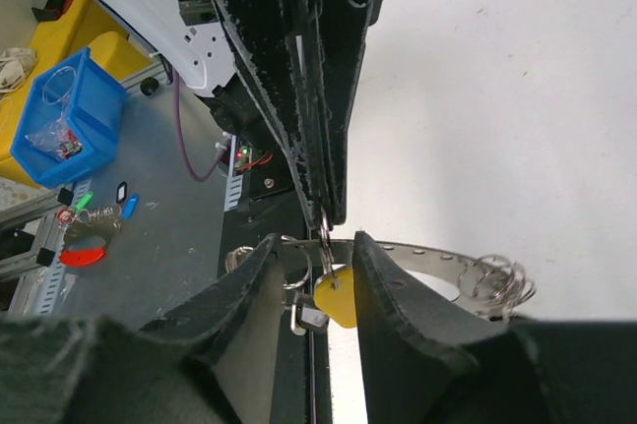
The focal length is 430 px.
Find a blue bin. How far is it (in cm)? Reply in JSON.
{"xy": [98, 93], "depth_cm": 83.3}
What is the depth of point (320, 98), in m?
0.13
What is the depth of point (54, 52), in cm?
254.3
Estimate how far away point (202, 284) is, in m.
0.56
